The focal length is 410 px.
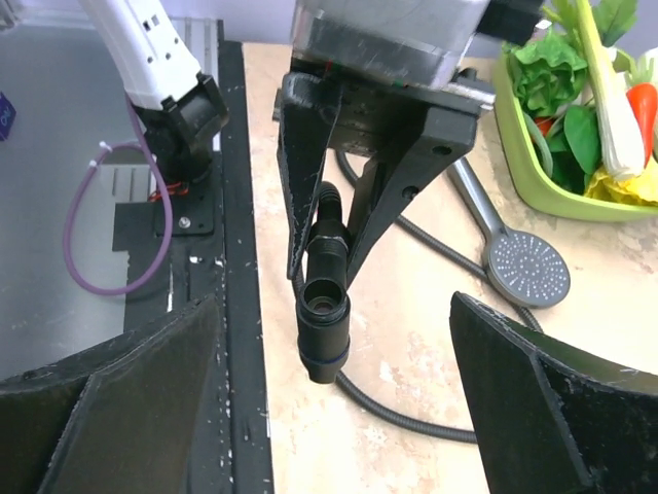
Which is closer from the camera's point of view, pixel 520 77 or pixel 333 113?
pixel 333 113

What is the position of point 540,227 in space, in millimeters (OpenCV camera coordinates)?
(311, -39, 616)

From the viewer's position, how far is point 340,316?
0.18 meters

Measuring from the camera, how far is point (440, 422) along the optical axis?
468 mm

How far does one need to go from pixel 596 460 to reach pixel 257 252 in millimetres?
472

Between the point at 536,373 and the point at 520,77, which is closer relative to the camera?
the point at 536,373

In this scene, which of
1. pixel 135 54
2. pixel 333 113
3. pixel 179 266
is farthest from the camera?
pixel 179 266

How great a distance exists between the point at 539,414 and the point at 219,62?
2.262 ft

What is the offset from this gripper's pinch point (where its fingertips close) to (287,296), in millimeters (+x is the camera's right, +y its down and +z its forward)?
(-59, 35, 347)

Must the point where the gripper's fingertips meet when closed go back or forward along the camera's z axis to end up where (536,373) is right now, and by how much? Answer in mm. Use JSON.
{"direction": "back", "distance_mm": 68}

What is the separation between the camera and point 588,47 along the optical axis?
0.57 meters

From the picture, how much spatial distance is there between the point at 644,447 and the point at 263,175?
1.781ft

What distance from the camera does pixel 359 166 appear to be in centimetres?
60.1

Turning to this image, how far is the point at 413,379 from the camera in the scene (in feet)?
1.58

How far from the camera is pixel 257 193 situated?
0.55m

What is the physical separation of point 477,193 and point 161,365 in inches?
21.97

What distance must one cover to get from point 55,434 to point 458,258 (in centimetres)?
53.5

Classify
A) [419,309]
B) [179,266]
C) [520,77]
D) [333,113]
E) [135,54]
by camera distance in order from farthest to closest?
[520,77]
[419,309]
[179,266]
[135,54]
[333,113]

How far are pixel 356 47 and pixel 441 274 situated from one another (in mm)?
478

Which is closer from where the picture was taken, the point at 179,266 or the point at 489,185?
the point at 179,266

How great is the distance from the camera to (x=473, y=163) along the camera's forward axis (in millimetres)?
646

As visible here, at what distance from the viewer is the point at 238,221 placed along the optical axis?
52.7 cm

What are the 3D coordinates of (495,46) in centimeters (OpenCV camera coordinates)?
(30.3, -39.6, 76.9)

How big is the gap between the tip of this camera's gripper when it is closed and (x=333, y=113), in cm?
6.9

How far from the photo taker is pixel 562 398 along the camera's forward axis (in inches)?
2.82

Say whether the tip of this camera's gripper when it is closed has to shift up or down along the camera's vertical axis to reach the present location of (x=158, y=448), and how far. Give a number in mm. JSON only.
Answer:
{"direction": "down", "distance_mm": 29}

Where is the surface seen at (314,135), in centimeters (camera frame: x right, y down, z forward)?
(-0.9, -4.6, 15.9)
